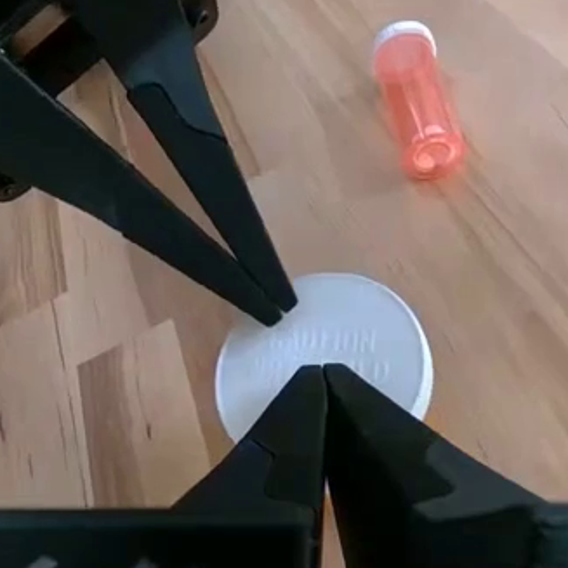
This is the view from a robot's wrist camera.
Please tell me the depth of the orange bottle near column 407, row 66 as seen from the camera. I need it in millimeters. Return JSON.
=> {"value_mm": 180}
30 mm: is the orange bottle near column 407, row 66 wider than that? Return JSON.
=> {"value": false}
